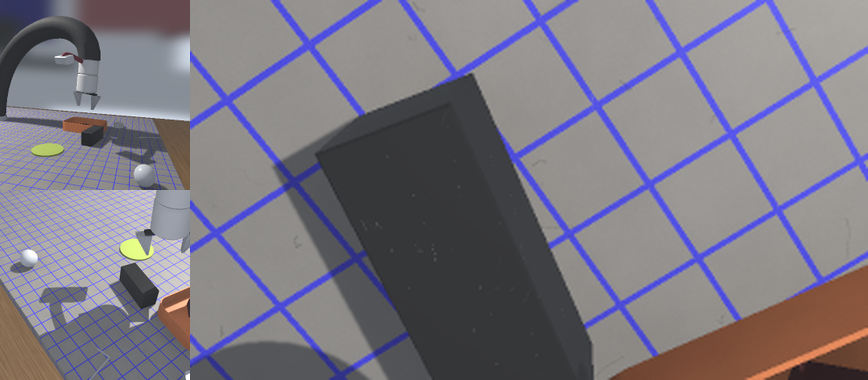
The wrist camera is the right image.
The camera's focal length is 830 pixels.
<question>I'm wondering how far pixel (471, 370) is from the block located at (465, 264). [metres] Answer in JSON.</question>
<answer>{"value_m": 0.032}</answer>
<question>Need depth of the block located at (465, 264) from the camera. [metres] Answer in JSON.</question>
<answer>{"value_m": 0.227}</answer>
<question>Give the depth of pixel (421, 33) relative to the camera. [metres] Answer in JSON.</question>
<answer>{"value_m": 0.253}</answer>
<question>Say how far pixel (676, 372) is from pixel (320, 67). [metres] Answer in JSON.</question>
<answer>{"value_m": 0.144}</answer>
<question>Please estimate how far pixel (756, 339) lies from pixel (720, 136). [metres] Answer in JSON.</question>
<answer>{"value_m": 0.066}</answer>
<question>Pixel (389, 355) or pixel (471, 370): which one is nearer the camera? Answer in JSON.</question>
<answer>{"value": "pixel (471, 370)"}</answer>
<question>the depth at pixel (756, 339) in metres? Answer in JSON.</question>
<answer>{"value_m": 0.259}</answer>
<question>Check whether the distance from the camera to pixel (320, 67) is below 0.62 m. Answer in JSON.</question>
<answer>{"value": true}</answer>
